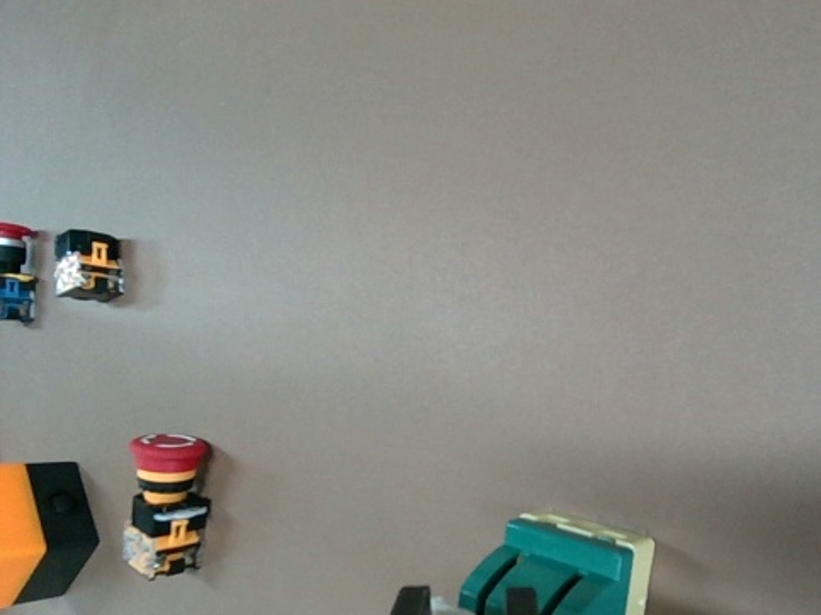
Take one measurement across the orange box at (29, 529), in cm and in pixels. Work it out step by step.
Real size ≈ 9.7 cm
Endpoints: (29, 464), (29, 602)
Size in pixels = 602 - 464 = 138 px
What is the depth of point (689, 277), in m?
0.21
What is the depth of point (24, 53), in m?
0.57
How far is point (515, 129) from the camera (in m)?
0.26
